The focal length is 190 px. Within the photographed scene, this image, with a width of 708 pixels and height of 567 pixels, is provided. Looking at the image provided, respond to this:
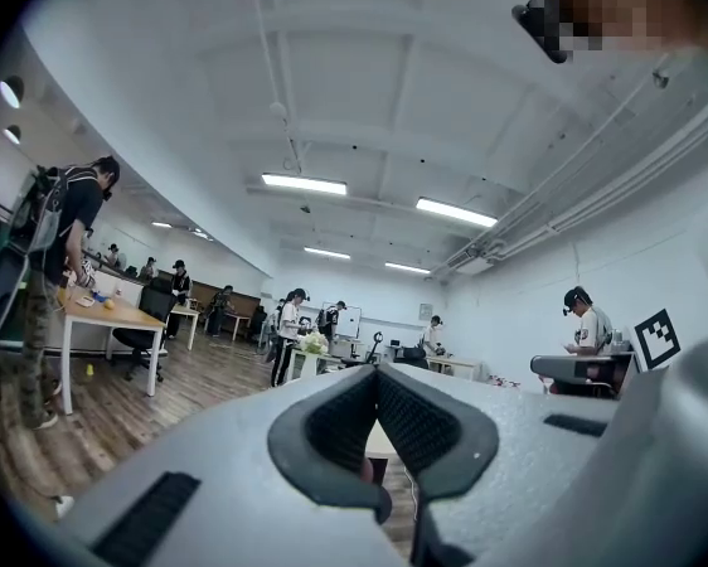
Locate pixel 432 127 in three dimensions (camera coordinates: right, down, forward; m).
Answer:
(1.053, -2.157, 2.012)

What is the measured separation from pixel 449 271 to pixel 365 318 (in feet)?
9.715

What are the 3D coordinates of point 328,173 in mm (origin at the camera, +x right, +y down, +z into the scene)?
(-511, -2041, 3213)

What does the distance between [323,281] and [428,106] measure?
17.383 ft

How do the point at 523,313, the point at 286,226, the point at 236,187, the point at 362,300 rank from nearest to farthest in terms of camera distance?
the point at 523,313, the point at 236,187, the point at 286,226, the point at 362,300

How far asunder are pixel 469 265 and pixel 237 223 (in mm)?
5426

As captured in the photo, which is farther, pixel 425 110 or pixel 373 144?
pixel 373 144

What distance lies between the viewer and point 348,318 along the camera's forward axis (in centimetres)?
593.0

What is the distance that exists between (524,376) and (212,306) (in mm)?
7666

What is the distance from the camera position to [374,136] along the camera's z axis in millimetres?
2319

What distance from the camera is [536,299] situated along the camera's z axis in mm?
2546

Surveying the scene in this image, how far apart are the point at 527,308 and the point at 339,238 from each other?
4.864m

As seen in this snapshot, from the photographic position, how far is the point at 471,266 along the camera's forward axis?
4042 mm

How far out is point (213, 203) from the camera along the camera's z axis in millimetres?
2918

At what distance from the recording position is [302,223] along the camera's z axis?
197.93 inches

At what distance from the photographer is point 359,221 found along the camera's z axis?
14.532ft

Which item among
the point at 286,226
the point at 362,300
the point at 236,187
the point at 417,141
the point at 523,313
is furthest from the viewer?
the point at 362,300

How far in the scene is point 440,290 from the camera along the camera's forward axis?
6057 mm

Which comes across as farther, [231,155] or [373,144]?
[231,155]

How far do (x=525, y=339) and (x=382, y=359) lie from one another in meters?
4.022

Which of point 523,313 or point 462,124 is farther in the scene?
point 523,313

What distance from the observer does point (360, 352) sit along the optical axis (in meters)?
5.687

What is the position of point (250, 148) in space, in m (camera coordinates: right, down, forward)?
(-1.928, -2.393, 2.766)
